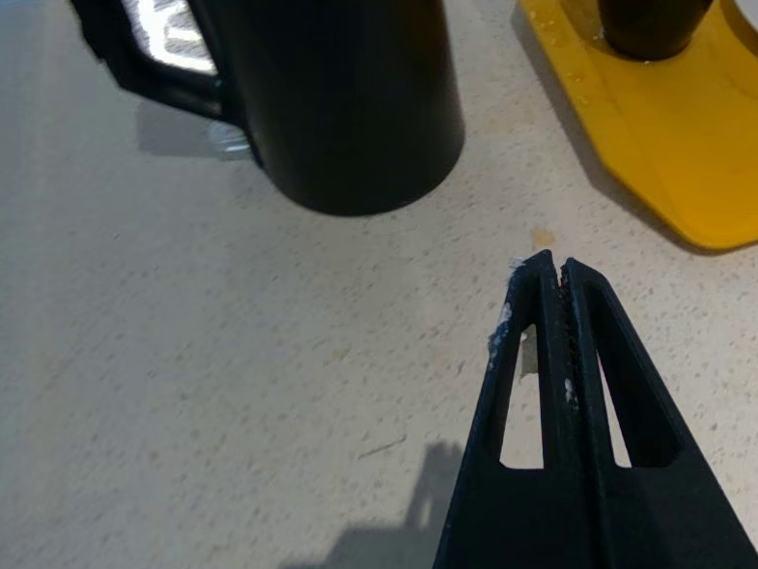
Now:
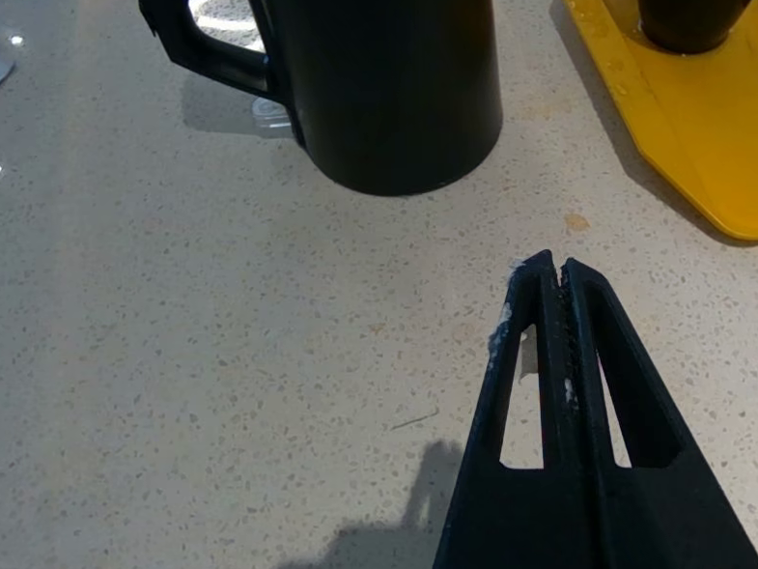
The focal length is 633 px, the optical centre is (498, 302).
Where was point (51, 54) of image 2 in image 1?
[0, 81]
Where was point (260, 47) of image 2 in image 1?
[211, 69]
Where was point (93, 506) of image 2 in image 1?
[50, 553]
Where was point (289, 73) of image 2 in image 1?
[240, 93]
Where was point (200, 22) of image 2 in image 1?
[145, 46]
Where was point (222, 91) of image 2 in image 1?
[178, 113]
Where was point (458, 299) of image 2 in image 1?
[423, 321]
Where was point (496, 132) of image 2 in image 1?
[459, 147]
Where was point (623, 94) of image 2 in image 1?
[585, 104]
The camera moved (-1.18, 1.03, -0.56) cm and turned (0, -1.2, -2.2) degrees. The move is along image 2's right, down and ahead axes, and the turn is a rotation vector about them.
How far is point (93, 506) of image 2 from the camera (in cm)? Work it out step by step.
In image 1: (50, 553)
Lens distortion: small
Without the rotation = (50, 553) rotated by (0, 1.2, 2.2) degrees = (61, 532)
Parallax in x = 61 − 93 = -32 px
Pixels from centre = 61 − 498 = -437 px
Depth = (focal length × move right − pixels from centre × move ahead) / parallax = (633 × (-1.18) − (-437) × (-0.56)) / (-32) = (-746.94 − 244.72) / (-32) = -991.66 / (-32) = 31.0 cm
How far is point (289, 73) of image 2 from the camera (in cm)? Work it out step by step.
In image 1: (240, 93)
Lens distortion: small
Without the rotation = (240, 93) rotated by (0, 1.2, 2.2) degrees = (263, 85)
Parallax in x = 263 − 289 = -26 px
Pixels from centre = 263 − 498 = -235 px
Depth = (focal length × move right − pixels from centre × move ahead) / parallax = (633 × (-1.18) − (-235) × (-0.56)) / (-26) = (-746.94 − 131.6) / (-26) = -878.54 / (-26) = 33.8 cm
